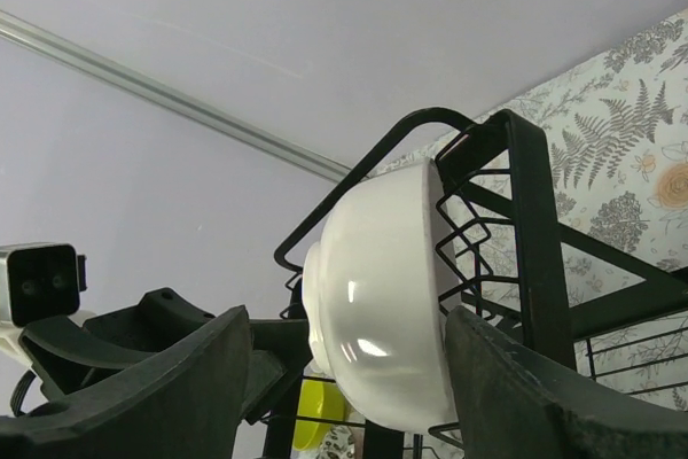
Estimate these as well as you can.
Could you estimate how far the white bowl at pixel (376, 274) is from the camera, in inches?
6.1 in.
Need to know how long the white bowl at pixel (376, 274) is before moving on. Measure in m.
0.085 m.
